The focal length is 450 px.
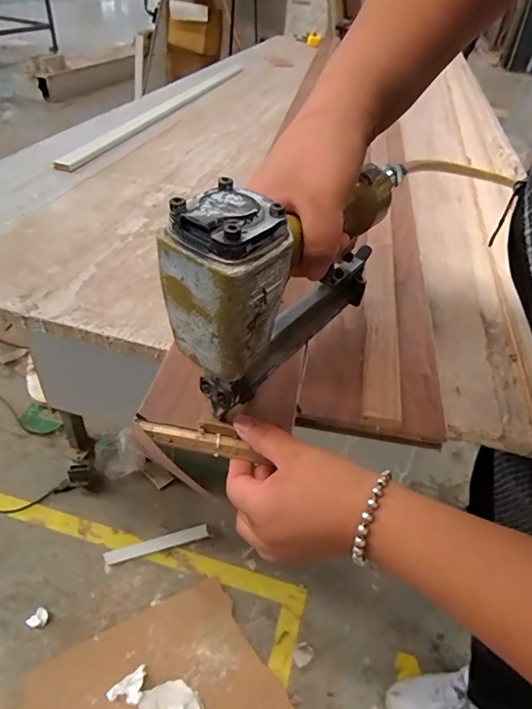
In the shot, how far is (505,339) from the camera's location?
51.2 cm

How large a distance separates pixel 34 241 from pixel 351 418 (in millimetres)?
469

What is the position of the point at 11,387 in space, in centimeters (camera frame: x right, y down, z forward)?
(-79.5, 10.3, 140.4)

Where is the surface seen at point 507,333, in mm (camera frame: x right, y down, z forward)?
(277, -24, 516)

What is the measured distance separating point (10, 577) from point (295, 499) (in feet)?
3.379

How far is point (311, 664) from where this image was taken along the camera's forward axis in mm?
956

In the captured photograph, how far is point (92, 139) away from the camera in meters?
0.837

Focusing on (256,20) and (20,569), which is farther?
(256,20)

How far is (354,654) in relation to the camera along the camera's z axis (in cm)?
98.3

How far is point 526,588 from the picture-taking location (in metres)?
0.239

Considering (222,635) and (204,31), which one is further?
(204,31)

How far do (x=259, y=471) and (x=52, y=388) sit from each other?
2.658 feet

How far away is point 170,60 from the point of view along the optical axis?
241.3 cm

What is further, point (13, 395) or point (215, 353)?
point (13, 395)

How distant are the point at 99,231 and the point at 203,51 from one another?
2321 millimetres

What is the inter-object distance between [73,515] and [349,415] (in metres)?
1.021

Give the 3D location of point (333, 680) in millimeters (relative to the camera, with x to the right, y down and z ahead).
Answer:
(142, 684, 941)

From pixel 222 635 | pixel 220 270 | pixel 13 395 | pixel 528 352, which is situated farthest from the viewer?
pixel 13 395

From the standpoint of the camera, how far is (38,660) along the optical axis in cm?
92.2

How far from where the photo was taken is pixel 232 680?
2.981 feet

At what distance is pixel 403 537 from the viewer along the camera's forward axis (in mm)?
266

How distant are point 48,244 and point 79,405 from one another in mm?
560

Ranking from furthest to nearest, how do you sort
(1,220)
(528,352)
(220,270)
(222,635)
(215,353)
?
(222,635)
(1,220)
(528,352)
(215,353)
(220,270)
